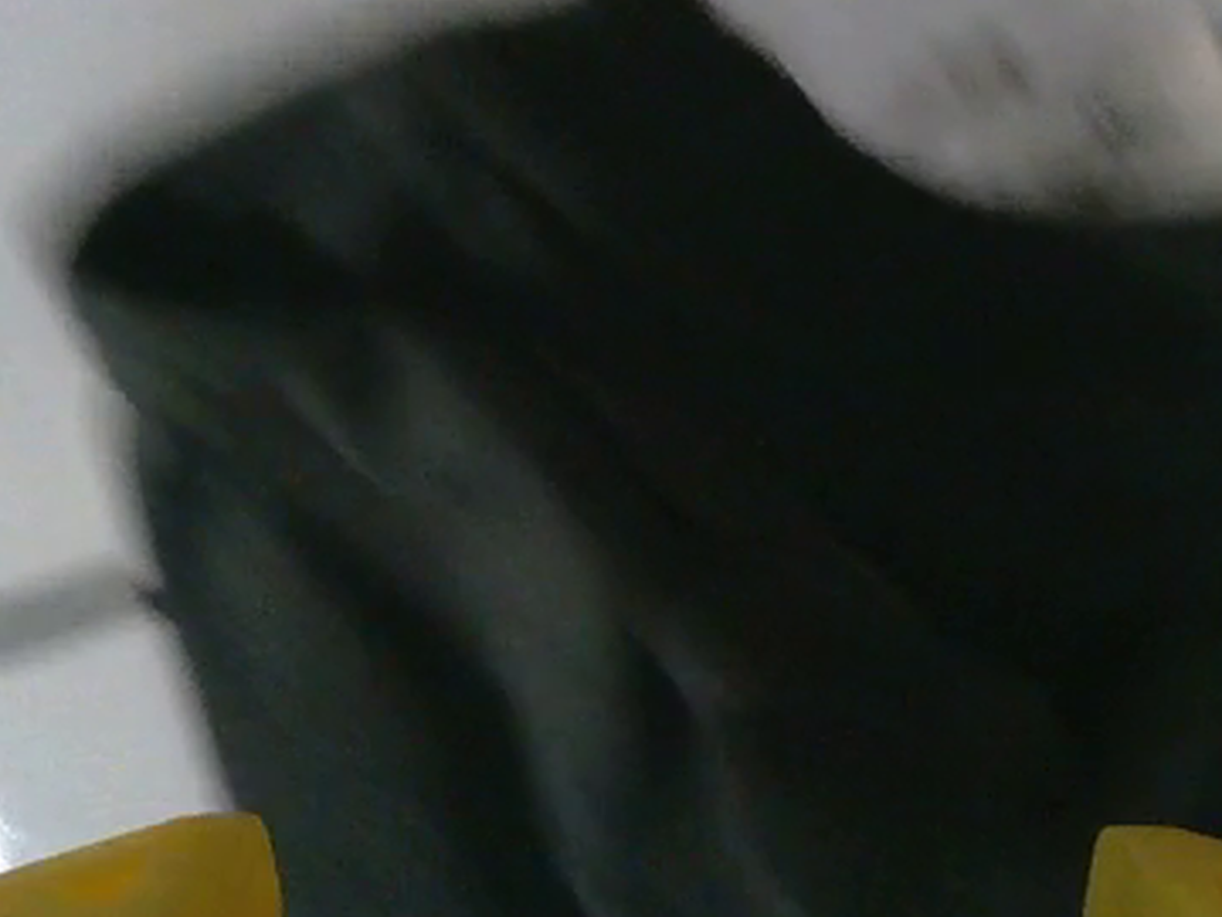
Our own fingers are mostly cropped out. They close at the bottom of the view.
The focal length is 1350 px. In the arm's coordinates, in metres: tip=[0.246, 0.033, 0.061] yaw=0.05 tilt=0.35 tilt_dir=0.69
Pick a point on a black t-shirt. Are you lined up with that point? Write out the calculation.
Black t-shirt: pixel (941, 697)
Where the gripper would land: (567, 653)
Error right in the picture ≈ 0.039 m
Error up in the picture ≈ -0.009 m
Picture right, in the arm's axes = (cos(yaw), sin(yaw)) = (cos(0.05), sin(0.05)) = (0.999, 0.050)
Picture up, in the arm's axes = (-sin(yaw), cos(yaw)) = (-0.050, 0.999)
Move = error right · picture right + error up · picture up = 0.039 · (0.999, 0.050) + (-0.009) · (-0.050, 0.999) = (0.039, -0.007) m
Target = tip + move = (0.246, 0.033) + (0.039, -0.007) = (0.285, 0.026) m
Distance to move = √(0.039² + (-0.007)²) = 0.040 m
Lined up (within 0.02 m)? 0.040 ≥ 0.02, so no
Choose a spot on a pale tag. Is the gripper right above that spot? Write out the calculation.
Pale tag: pixel (1026, 86)
Where the gripper would land: (567, 653)
Error right in the picture ≈ 0.054 m
Error up in the picture ≈ 0.052 m
Picture right, in the arm's axes = (cos(yaw), sin(yaw)) = (cos(0.05), sin(0.05)) = (0.999, 0.050)
Picture up, in the arm's axes = (-sin(yaw), cos(yaw)) = (-0.050, 0.999)
Move = error right · picture right + error up · picture up = 0.054 · (0.999, 0.050) + 0.052 · (-0.050, 0.999) = (0.051, 0.055) m
Target = tip + move = (0.246, 0.033) + (0.051, 0.055) = (0.297, 0.088) m
Distance to move = √(0.051² + 0.055²) = 0.075 m
Lined up (within 0.02 m)? 0.075 ≥ 0.02, so no
